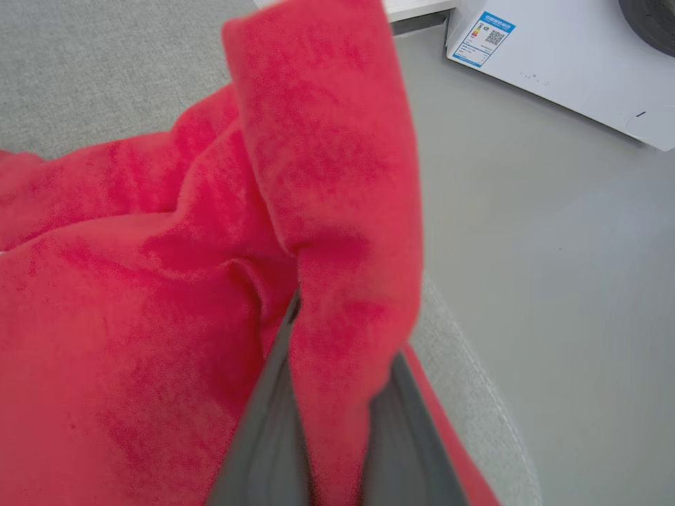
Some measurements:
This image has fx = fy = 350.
Is the camera closer to the surface at (140,68) than to the surface at (39,186)? True or false? false
Please verify whether the lens is less than 35 centimeters from the surface at (103,86). True or false? true
Depth of the surface at (206,76) from the viewer? Answer in a sentence. Looking through the camera, the surface at (206,76) is about 19.0 centimeters away.
